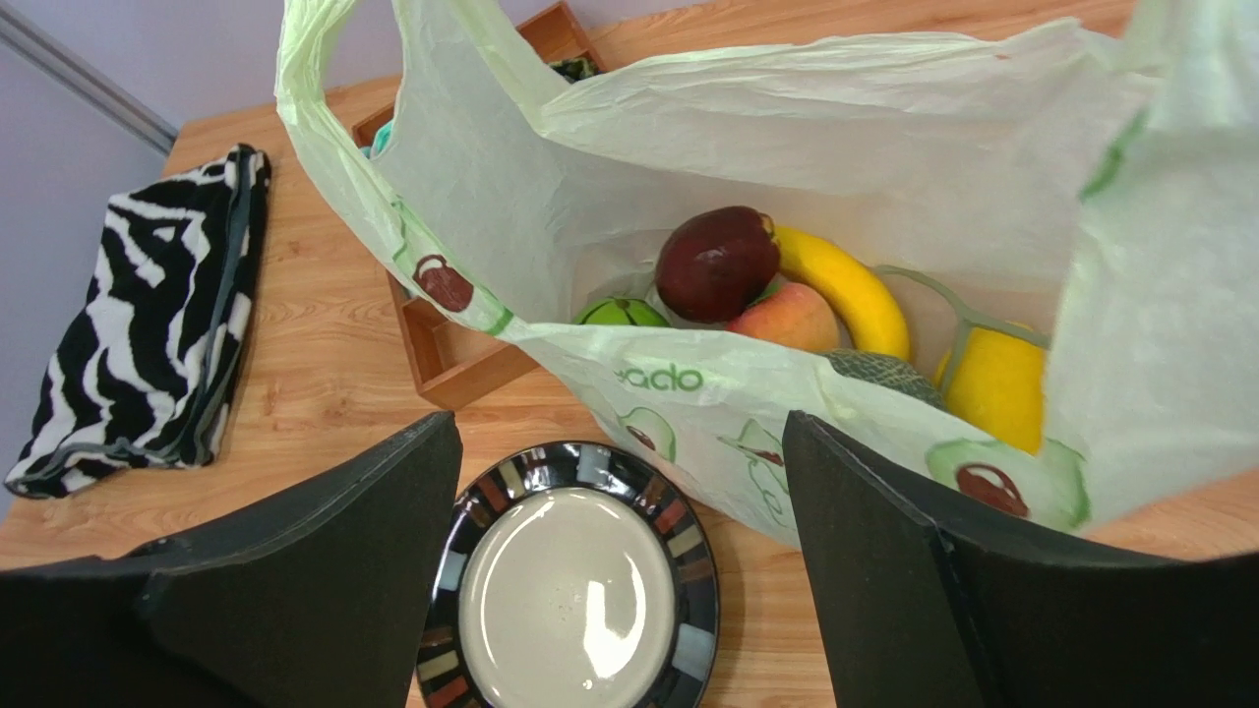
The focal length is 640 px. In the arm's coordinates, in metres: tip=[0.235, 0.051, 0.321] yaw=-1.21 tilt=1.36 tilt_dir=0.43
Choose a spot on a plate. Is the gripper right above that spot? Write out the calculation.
Plate: at (574, 608)
Where the gripper would land: (765, 581)
Offset right in the picture ≈ -0.130 m
Offset up in the picture ≈ -0.013 m
Picture right, in the arm's axes = (cos(yaw), sin(yaw)) = (cos(-1.21), sin(-1.21)) = (0.353, -0.936)
Picture up, in the arm's axes = (-sin(yaw), cos(yaw)) = (0.936, 0.353)
Move = offset right × picture right + offset up × picture up = -0.130 × (0.353, -0.936) + (-0.013) × (0.936, 0.353) = (-0.058, 0.117) m
New position = tip + move = (0.235, 0.051) + (-0.058, 0.117) = (0.177, 0.168) m
Length of the move = √((-0.058)² + 0.117²) = 0.131 m
Lined up (within 0.02 m)? 0.131 ≥ 0.02, so no
